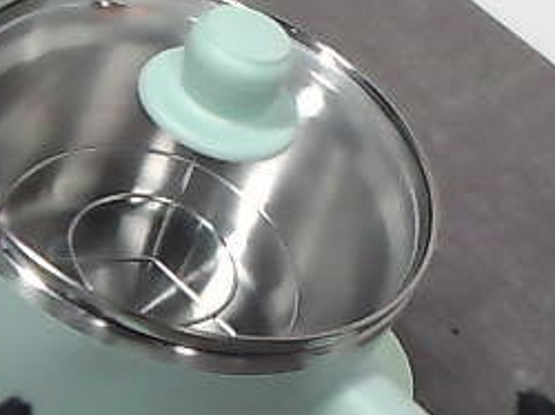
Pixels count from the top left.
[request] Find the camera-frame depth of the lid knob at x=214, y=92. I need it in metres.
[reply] 0.278 metres
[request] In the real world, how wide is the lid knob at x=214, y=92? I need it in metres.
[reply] 0.040 metres
